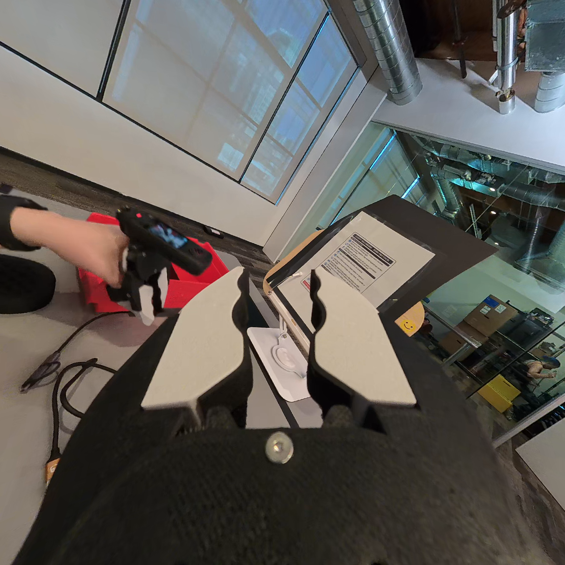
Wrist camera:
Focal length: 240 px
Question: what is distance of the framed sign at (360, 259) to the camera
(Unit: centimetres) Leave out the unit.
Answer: 52.7

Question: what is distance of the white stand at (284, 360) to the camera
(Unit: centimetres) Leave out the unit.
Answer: 62.0

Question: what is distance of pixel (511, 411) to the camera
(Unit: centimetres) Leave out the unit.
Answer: 426.8

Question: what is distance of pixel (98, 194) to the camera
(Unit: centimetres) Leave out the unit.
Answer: 237.5

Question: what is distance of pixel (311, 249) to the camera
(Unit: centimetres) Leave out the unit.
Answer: 60.8

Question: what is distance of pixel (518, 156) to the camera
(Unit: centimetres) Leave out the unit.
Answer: 212.3

